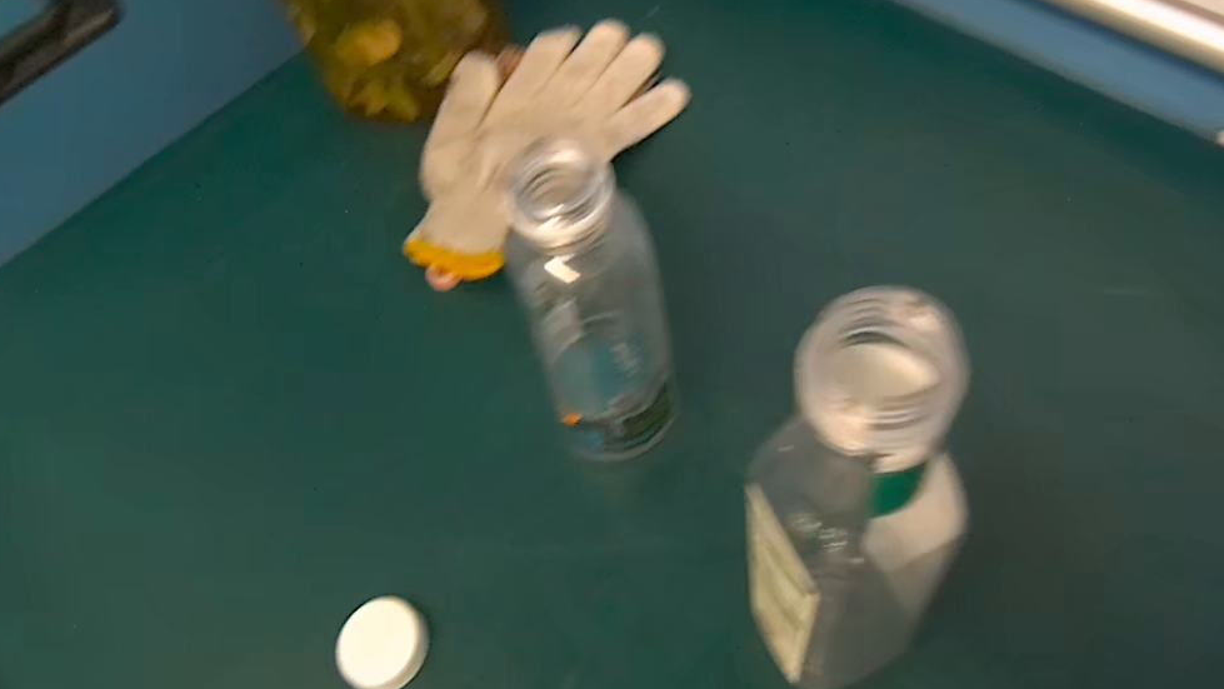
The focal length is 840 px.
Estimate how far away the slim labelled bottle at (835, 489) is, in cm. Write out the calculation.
Actual span: about 7.0 cm
Edges: (745, 489), (962, 491)
Span in the image = sqrt((962 - 745)^2 + (491 - 489)^2) = 217 px
Distance from the camera = focal length * actual span / span in the image = 840 * 7.0 / 217 = 27.1 cm
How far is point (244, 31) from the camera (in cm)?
62.9
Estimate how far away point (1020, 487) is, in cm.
41.3
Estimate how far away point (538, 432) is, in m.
0.463
